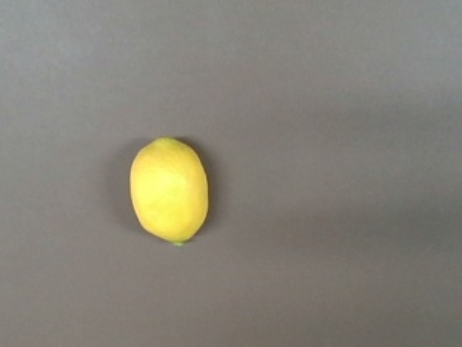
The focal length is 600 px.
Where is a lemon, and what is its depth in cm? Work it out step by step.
Position in the image: (168, 181)
Endpoints: (168, 138), (168, 241)
Size in the image = 241 - 138 = 103 px
Real size ~ 8.3 cm
Depth = focal length * real size / size in the image = 600 * 8.3 / 103 = 48.3 cm
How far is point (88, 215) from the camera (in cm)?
52.6
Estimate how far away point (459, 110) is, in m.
0.507
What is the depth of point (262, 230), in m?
0.529
